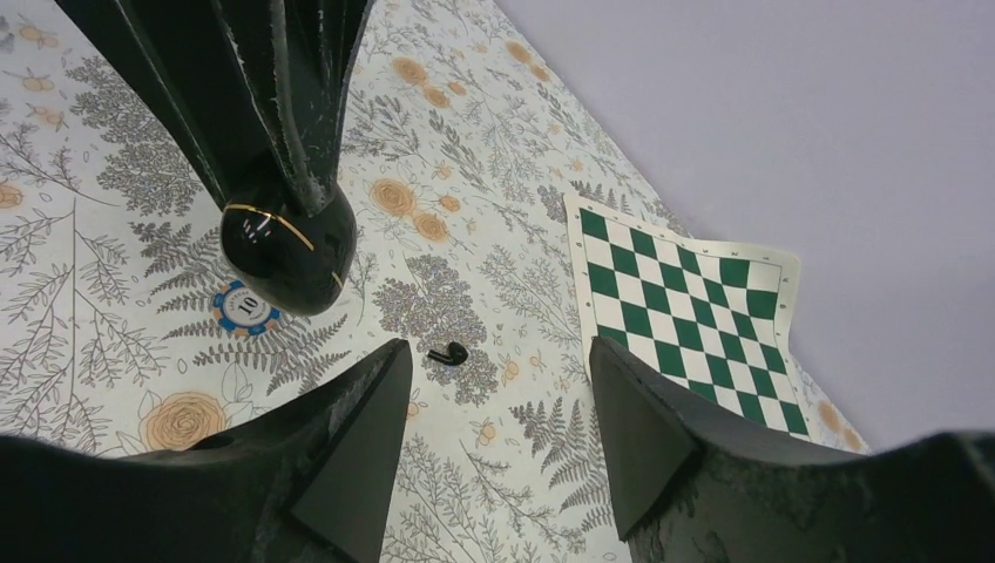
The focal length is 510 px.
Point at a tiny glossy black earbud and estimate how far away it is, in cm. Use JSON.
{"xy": [458, 354], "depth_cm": 38.7}
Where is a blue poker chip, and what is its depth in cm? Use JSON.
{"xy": [246, 316], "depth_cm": 32.5}
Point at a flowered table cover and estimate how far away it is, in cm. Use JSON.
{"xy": [140, 368], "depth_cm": 28.3}
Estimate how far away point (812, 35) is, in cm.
51.4
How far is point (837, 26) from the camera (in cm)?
49.8
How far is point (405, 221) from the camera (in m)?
0.435
